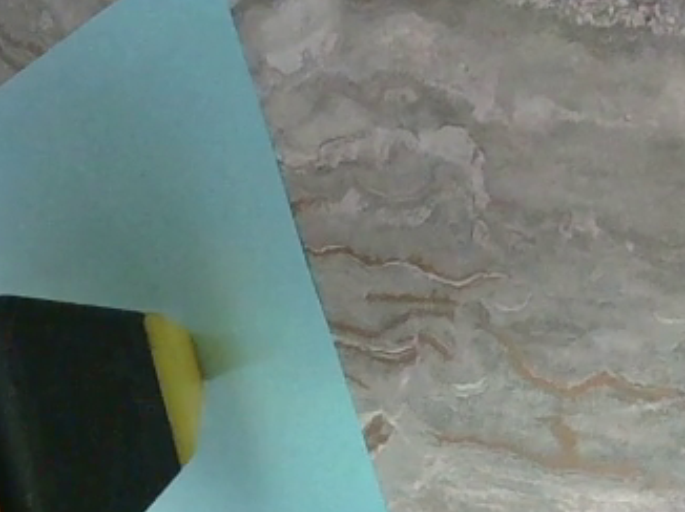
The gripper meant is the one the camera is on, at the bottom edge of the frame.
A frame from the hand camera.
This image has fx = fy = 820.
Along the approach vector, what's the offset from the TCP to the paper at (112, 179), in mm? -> 136
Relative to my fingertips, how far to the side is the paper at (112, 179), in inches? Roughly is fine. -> 3 to the left
